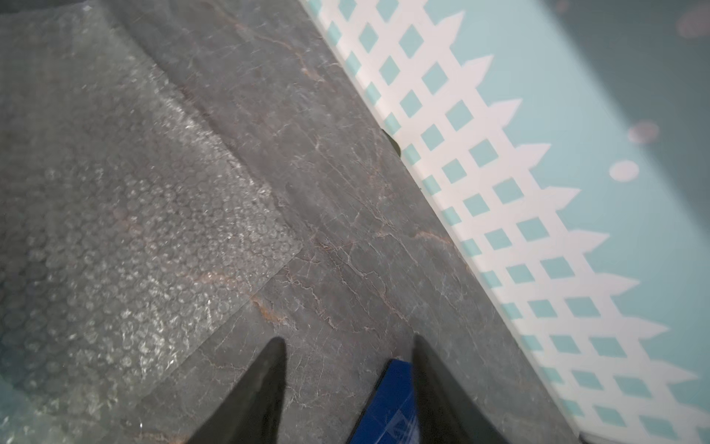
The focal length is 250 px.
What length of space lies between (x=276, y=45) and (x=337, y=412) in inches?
16.77

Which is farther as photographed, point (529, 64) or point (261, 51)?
point (261, 51)

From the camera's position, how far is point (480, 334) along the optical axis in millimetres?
357

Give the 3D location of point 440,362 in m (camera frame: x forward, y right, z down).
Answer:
(0.079, 0.029, 0.044)

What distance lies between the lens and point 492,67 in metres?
0.307

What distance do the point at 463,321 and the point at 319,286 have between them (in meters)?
0.221

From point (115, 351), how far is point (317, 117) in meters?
0.301

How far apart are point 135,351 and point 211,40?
12.54 inches

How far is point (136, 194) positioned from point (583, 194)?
47.6 cm

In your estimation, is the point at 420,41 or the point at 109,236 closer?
the point at 109,236

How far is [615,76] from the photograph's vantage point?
0.243m

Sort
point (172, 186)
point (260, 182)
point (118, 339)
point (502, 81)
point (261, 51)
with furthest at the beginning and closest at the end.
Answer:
point (261, 51) > point (502, 81) > point (260, 182) > point (172, 186) > point (118, 339)

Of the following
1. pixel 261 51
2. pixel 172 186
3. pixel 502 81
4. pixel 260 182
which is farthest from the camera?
pixel 261 51

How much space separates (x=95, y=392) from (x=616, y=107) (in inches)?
19.80

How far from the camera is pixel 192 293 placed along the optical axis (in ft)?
0.703

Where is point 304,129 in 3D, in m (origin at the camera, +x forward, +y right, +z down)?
(0.327, -0.060, -0.105)

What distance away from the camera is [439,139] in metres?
0.389

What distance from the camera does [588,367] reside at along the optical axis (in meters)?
0.376

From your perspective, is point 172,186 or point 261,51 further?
point 261,51

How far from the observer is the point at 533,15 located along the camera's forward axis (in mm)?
263

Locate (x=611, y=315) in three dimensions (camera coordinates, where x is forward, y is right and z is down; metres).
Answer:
(0.328, 0.347, 0.124)

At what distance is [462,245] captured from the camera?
0.439 m

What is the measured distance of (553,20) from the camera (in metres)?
0.255
